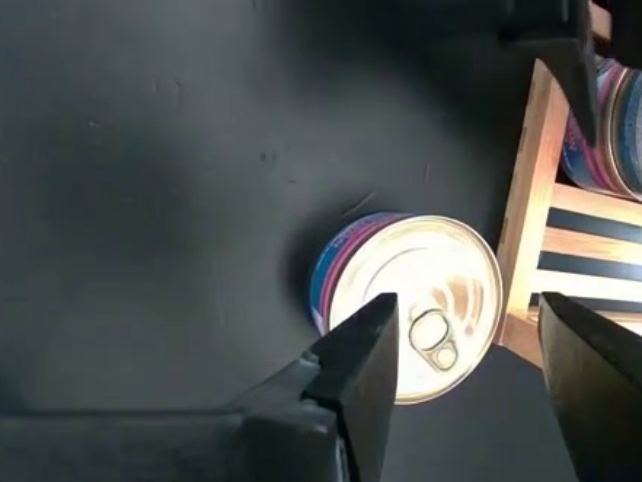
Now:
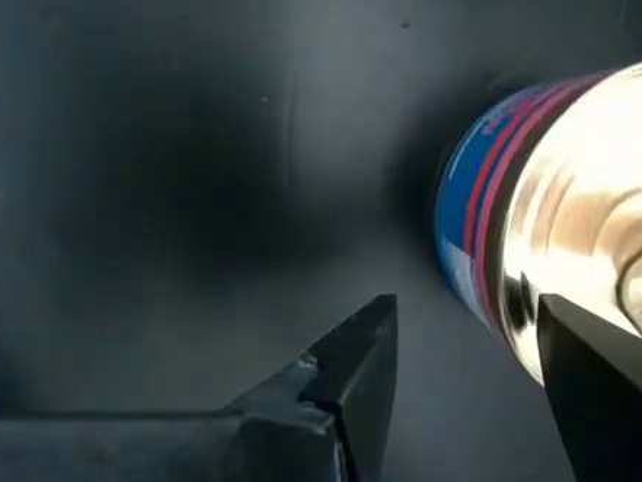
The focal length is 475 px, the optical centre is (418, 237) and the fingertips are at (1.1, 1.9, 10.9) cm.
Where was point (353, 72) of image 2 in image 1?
[258, 209]
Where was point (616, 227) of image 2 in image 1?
[408, 300]
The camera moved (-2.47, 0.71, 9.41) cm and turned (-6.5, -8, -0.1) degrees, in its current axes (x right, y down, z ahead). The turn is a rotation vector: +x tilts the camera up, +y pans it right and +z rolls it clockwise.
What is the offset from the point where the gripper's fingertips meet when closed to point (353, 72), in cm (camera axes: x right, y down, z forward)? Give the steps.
In image 1: (258, 209)
Lens distortion: small
Without the rotation = (258, 209) rotated by (6.5, 8, 0.1) degrees = (328, 156)
Parallax in y = 156 - 72 = 84 px
Pixels from centre = 156 - 237 = -81 px
Depth = (focal length * move down - pixels from centre * move ahead) / parallax = (475 * 0.71 - (-81) * 9.41) / 84 = (337.25 - (-762.21)) / 84 = 1099.46 / 84 = 13.1 cm
Right of the camera = (x - centre x) * depth / focal length = (353 - 418) * 13.1 / 475 = -1.8 cm
Down from the camera = (y - centre y) * depth / focal length = (72 - 237) * 13.1 / 475 = -4.6 cm
From the fingertips = (right, down, depth) - fingertips = (-1.8, -4.6, 13.1) - (1.1, 1.9, 10.9) = (-2.9, -6.5, 2.2) cm
If I closed now, would that point be between the fingertips? no
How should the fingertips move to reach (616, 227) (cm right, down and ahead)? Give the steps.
In image 1: (408, 300)
Lens distortion: small
Without the rotation = (408, 300) rotated by (6.5, 8, 0.1) degrees = (474, 246)
Parallax in x = 474 - 616 = -142 px
Pixels from centre = 474 - 418 = 56 px
Depth = (focal length * move right - pixels from centre * move ahead) / parallax = (475 * (-2.47) - 56 * 9.41) / (-142) = (-1173.25 - 526.96) / (-142) = -1700.21 / (-142) = 12.0 cm
Right of the camera = (x - centre x) * depth / focal length = (616 - 418) * 12.0 / 475 = 5.0 cm
Down from the camera = (y - centre y) * depth / focal length = (227 - 237) * 12.0 / 475 = -0.3 cm
From the fingertips = (right, down, depth) - fingertips = (5.0, -0.3, 12.0) - (1.1, 1.9, 10.9) = (3.9, -2.2, 1.1) cm
If I closed now, would that point be between the fingertips? no
